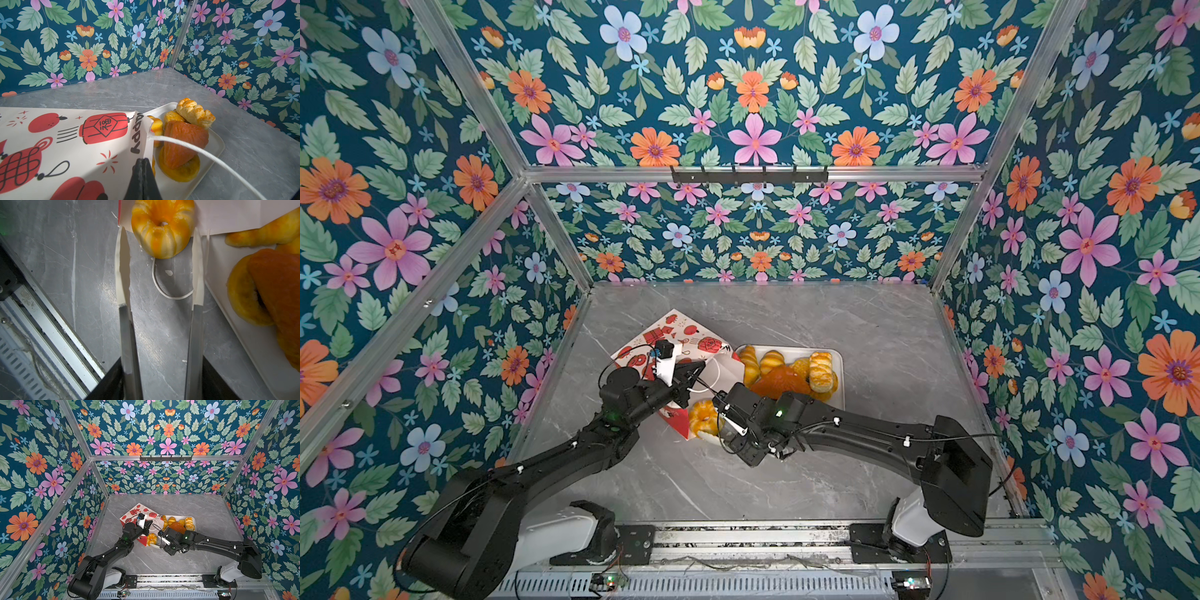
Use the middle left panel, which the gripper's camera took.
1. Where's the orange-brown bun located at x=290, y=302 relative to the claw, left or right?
right
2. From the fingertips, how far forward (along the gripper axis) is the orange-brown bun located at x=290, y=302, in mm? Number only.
42
